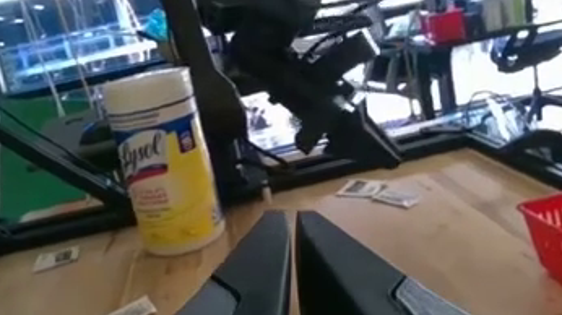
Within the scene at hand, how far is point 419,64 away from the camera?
2999 millimetres

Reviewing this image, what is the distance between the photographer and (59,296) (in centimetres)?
57.7

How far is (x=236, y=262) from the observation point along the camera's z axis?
0.08 m

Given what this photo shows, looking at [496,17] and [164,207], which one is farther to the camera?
[496,17]

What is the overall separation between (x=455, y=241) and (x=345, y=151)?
14.1 centimetres

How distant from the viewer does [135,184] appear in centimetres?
60.2

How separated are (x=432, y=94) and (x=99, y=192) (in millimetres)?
2673

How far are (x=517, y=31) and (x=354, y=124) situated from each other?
2.25m

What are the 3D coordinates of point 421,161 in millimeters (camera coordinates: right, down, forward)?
(204, 5, 791)

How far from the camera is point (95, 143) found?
99.8 cm

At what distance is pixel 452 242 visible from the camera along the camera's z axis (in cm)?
54.2

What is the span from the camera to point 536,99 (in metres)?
3.49

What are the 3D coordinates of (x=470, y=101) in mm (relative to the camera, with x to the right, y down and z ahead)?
(1209, -363, 3467)

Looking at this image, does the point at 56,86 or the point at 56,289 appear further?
the point at 56,86

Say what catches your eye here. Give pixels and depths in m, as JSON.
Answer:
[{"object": "canister", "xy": [159, 159], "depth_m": 0.584}]

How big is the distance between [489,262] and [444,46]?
225.4 centimetres

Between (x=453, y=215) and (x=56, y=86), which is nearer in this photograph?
(x=453, y=215)

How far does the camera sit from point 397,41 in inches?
118.69
